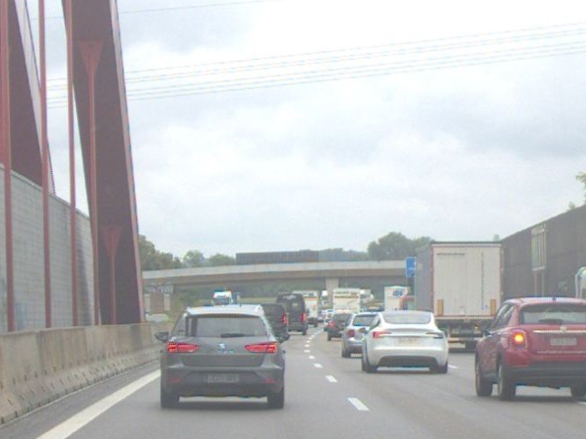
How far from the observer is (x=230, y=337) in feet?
134

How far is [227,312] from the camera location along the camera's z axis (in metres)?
41.4

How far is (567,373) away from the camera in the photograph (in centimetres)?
4607

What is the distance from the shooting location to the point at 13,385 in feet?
115

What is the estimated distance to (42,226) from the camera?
56.9m

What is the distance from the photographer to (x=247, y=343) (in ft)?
135

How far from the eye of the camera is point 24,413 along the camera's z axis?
3455 centimetres
